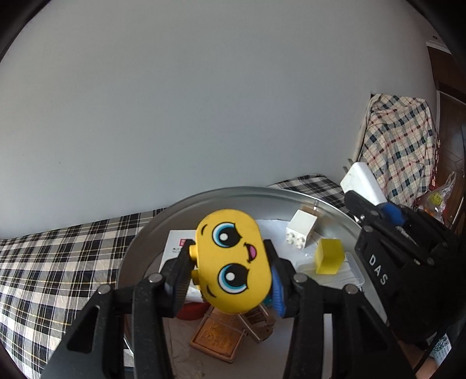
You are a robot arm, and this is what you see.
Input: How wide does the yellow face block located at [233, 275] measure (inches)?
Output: 1.6 inches
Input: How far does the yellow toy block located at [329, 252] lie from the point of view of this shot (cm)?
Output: 14.9 centimetres
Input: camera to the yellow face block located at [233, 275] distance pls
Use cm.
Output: 8.4 centimetres
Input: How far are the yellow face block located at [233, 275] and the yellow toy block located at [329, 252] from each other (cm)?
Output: 11.6 centimetres
